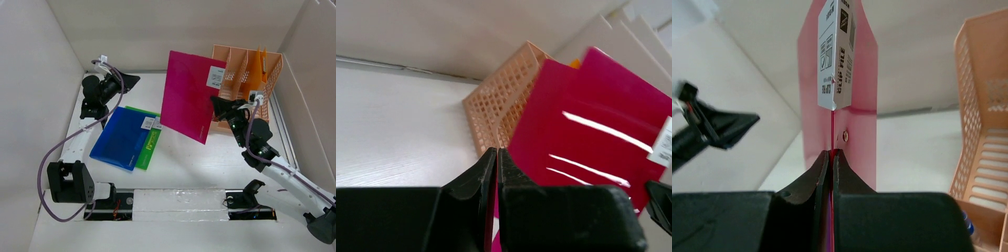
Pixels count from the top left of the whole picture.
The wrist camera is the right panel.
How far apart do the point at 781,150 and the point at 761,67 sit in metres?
0.374

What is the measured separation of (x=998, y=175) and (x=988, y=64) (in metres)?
0.223

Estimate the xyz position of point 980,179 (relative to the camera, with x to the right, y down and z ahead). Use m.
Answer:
(0.288, 0.108, 0.425)

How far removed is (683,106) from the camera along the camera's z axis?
1.269 ft

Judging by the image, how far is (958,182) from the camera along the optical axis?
1.301 ft

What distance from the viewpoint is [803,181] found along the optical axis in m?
0.088

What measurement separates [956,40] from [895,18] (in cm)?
24.0

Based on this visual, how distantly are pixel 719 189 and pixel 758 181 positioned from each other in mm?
149

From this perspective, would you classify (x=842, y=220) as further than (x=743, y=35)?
No

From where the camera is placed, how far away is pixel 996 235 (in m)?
0.307

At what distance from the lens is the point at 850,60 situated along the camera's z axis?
0.138 m

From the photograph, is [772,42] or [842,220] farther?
[772,42]

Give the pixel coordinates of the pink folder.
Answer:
[863, 84]

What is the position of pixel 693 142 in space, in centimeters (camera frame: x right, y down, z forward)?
(-27.5, 2.7, 38.1)

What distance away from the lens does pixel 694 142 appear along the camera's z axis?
1.254 ft

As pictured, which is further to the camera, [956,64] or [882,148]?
[882,148]

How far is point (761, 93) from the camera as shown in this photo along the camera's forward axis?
88.4 cm

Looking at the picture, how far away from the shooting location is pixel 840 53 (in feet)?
0.422
